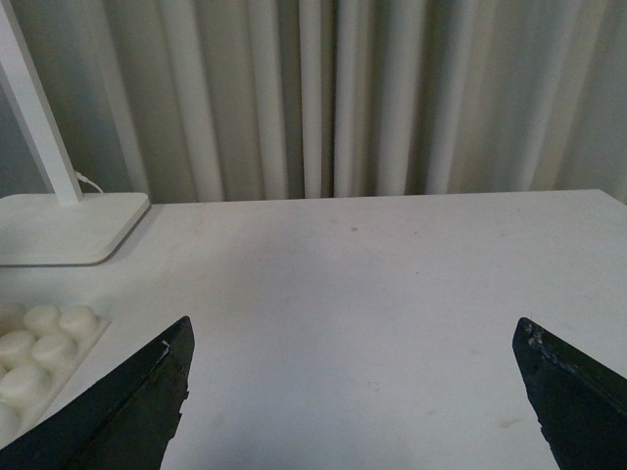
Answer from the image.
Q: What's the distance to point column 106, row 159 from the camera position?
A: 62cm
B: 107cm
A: A: 62cm
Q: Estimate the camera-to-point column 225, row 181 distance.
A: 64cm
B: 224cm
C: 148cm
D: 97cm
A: A: 64cm
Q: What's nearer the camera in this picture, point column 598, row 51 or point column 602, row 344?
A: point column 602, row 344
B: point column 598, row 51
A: A: point column 602, row 344
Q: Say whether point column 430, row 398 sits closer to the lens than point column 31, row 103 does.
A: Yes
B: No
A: A: Yes
